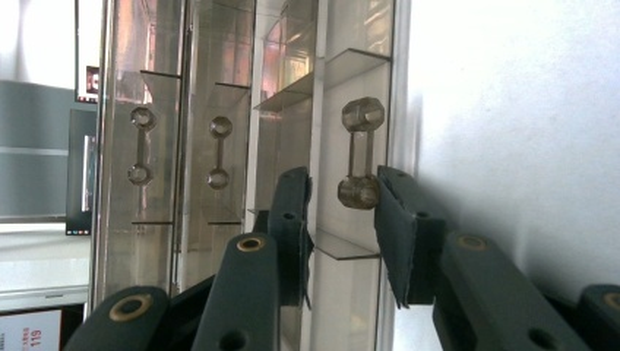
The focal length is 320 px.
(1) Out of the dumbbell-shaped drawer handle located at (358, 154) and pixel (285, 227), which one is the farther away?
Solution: dumbbell-shaped drawer handle located at (358, 154)
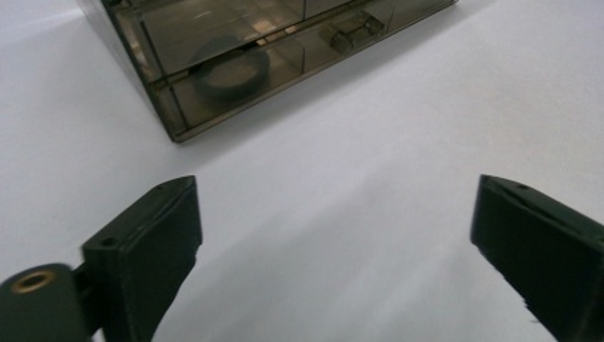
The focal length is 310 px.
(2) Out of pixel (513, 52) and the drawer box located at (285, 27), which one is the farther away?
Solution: pixel (513, 52)
